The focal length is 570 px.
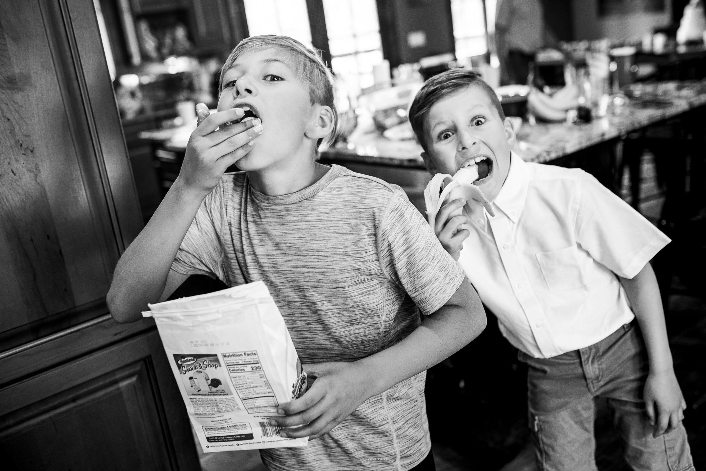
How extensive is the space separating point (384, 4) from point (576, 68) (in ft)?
17.4

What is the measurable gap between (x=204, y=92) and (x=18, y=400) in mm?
5682

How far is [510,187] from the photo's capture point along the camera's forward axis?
1299 mm

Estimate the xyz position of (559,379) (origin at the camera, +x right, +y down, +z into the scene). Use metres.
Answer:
(0.49, 0.34, 1.37)

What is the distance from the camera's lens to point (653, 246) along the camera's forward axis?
122 centimetres

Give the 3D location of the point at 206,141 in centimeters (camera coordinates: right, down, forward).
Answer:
(-21, -14, 83)

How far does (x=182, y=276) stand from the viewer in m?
1.05

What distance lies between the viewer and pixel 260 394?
0.80 meters

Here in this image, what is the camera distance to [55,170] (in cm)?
117

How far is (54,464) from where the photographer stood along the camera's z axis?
4.01 ft

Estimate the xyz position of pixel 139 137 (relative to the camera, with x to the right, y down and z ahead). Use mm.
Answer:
(-2153, -987, 5781)

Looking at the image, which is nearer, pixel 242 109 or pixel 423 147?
pixel 242 109

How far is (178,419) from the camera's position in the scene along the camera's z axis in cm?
139

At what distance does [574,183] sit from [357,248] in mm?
607

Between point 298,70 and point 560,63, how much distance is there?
328cm

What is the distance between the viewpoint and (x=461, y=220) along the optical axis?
1.14 metres

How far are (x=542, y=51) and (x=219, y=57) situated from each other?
12.1ft

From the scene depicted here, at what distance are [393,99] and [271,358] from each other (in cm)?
241

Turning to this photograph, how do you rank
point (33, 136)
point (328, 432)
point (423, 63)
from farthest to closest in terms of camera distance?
1. point (423, 63)
2. point (33, 136)
3. point (328, 432)

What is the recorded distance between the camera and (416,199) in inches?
87.4

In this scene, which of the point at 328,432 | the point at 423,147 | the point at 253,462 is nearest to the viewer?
the point at 328,432

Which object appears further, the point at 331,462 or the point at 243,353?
the point at 331,462
